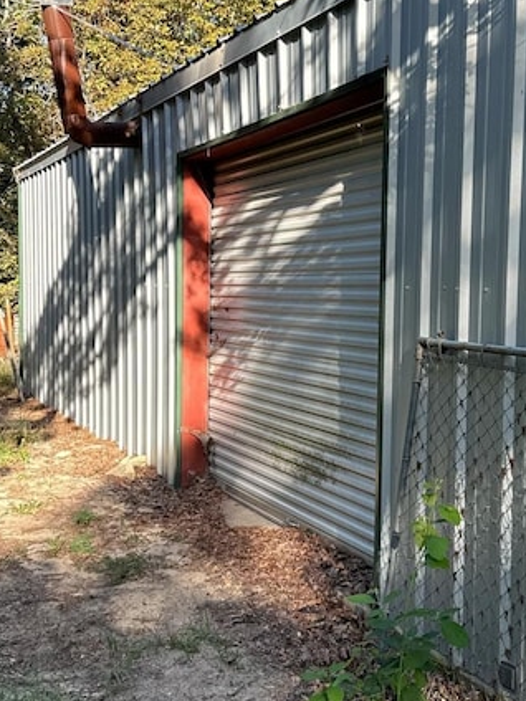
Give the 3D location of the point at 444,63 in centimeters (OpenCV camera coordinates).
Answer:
(72, -114, 350)

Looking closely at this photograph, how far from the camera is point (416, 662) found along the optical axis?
289cm

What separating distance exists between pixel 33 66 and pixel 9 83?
2.28ft

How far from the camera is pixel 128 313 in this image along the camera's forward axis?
7879 mm

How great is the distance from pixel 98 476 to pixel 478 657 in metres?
4.65

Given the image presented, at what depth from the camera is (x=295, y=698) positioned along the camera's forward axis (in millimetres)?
3434

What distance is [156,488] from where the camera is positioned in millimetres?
6847

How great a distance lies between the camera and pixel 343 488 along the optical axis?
487 centimetres

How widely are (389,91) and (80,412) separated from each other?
20.7ft

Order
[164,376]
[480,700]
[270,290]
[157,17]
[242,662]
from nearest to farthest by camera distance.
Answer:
[480,700] < [242,662] < [270,290] < [164,376] < [157,17]

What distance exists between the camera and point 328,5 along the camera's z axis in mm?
4440

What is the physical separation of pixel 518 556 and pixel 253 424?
10.6 feet

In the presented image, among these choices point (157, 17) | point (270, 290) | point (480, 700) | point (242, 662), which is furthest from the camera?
point (157, 17)

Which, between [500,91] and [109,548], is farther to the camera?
[109,548]

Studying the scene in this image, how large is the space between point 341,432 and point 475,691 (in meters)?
1.90

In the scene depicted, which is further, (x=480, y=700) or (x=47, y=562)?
(x=47, y=562)

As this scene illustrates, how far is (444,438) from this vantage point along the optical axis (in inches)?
139

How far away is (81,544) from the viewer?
18.0 feet

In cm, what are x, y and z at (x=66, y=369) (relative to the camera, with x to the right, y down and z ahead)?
(-215, 22, 984)

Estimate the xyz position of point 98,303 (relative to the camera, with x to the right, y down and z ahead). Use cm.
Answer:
(-160, -46, 874)

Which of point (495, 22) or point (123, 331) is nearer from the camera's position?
point (495, 22)

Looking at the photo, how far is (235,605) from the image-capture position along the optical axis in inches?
175

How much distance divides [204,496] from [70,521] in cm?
96
